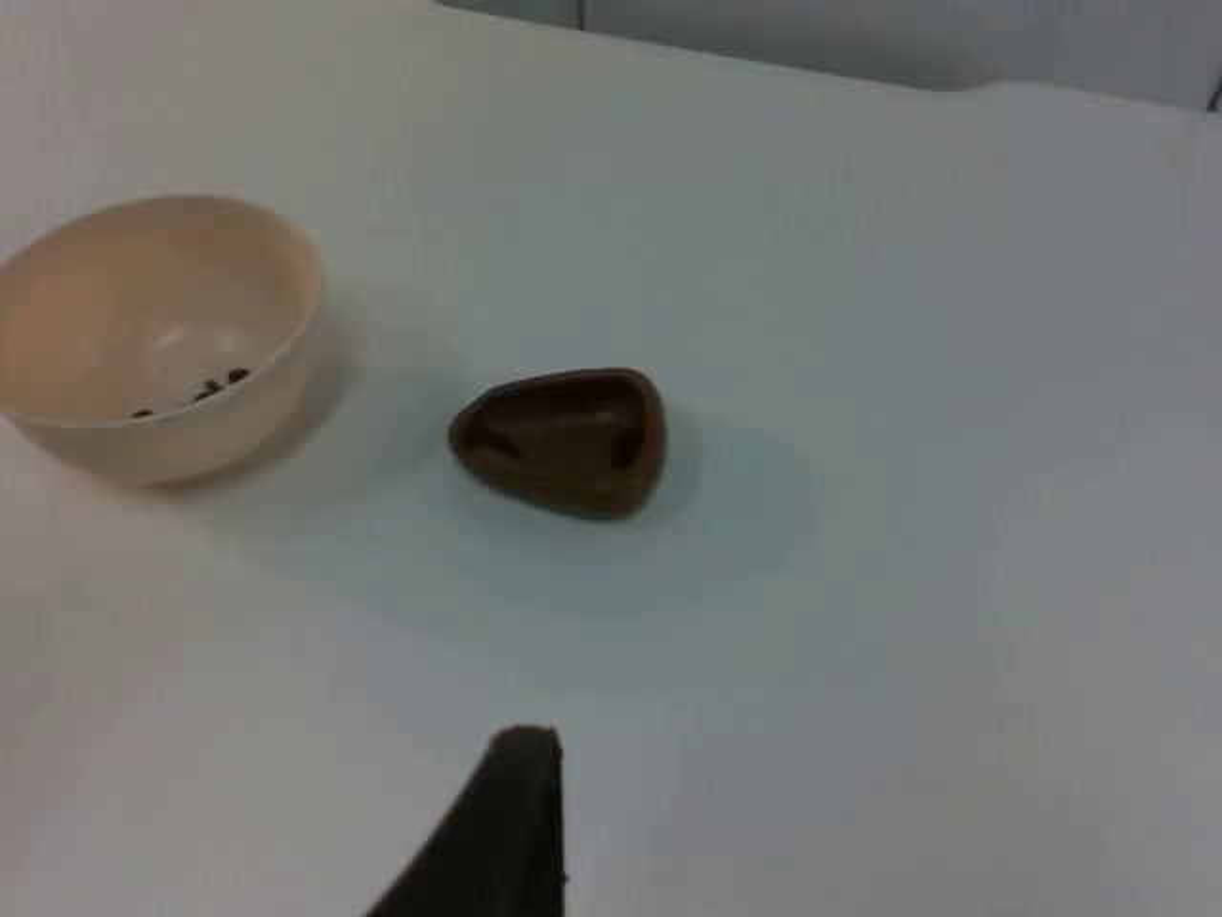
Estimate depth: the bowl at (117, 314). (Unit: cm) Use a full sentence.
The range from the camera to the bowl at (117, 314) is 54.6 centimetres.

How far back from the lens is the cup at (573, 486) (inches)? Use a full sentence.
From the lens, the cup at (573, 486) is about 19.0 inches away.

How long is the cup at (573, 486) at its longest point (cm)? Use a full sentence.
Taking its longest dimension, the cup at (573, 486) measures about 9.4 centimetres.

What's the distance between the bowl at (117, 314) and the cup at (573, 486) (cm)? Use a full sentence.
The real-world distance between the bowl at (117, 314) and the cup at (573, 486) is approximately 23.7 centimetres.

